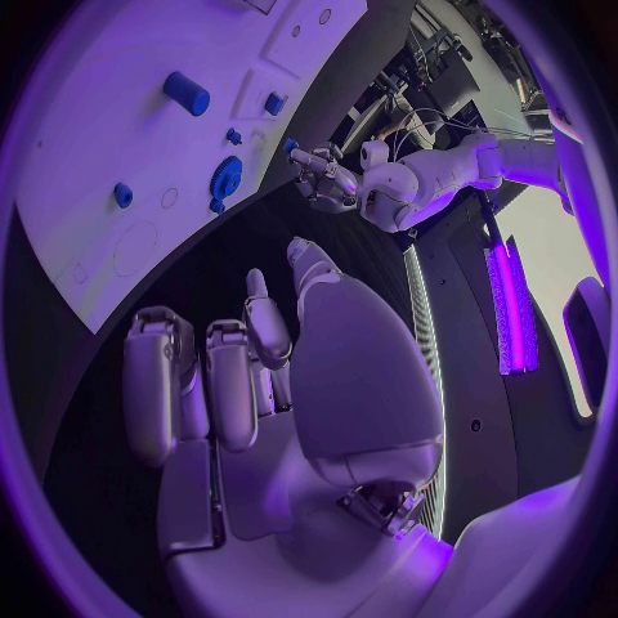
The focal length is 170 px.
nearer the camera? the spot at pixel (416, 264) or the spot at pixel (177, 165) the spot at pixel (177, 165)
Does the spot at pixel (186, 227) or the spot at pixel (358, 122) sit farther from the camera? the spot at pixel (358, 122)
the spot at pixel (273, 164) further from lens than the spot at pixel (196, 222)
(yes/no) yes
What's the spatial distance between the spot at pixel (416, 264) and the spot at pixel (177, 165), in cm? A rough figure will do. 333 centimetres
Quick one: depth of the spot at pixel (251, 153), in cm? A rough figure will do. 25 centimetres
